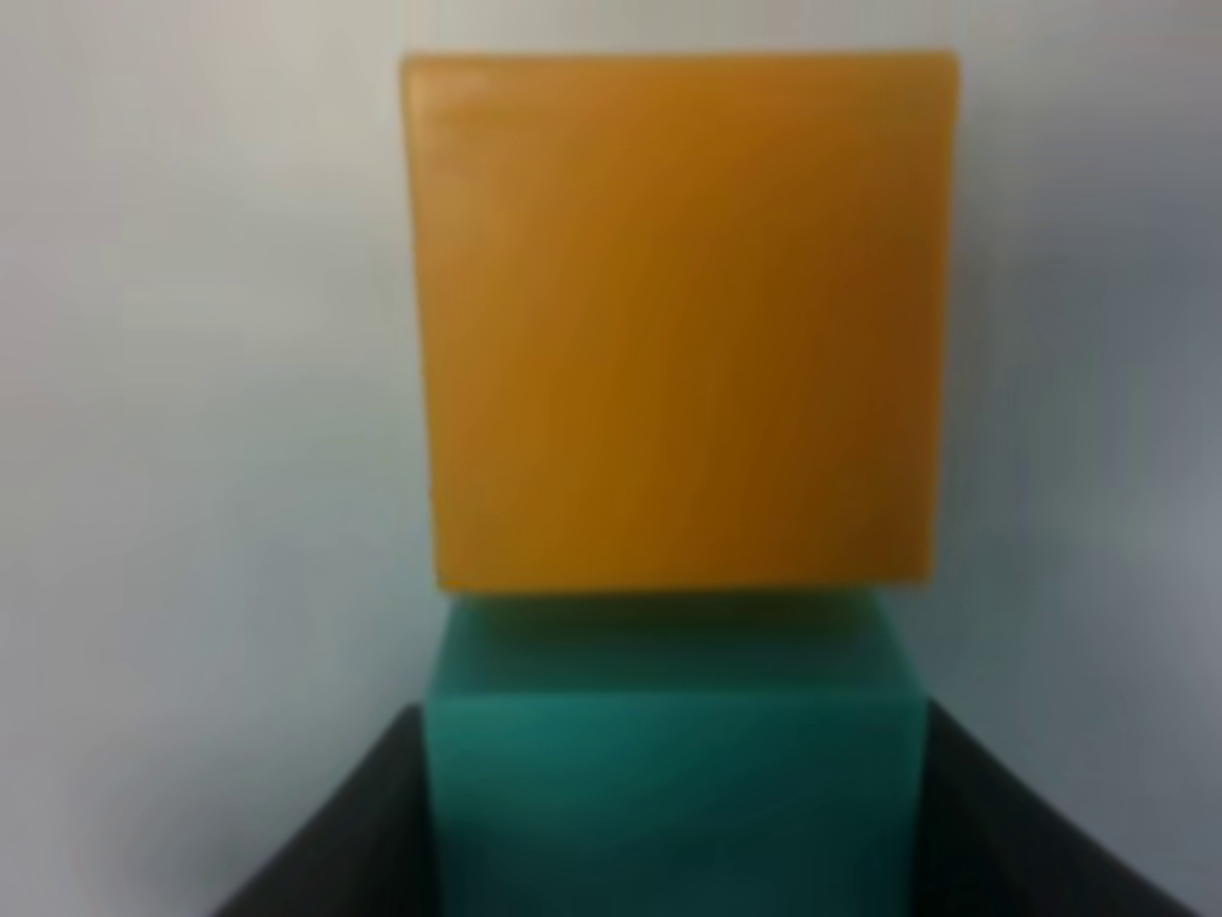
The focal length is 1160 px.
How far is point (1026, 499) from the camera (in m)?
0.127
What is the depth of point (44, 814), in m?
0.130
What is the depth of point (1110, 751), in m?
0.100
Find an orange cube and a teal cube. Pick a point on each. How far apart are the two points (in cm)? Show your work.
Orange cube: pixel (680, 256), depth ≈ 8.5 cm
Teal cube: pixel (669, 755), depth ≈ 9.7 cm
Difference in the image plane ≈ 3.9 cm
Depth difference = 9.7 - 8.5 = 1.2 cm
Total distance = √(difference in the image plane² + depth difference²) = √(3.9² + 1.2²) = 4.1 cm
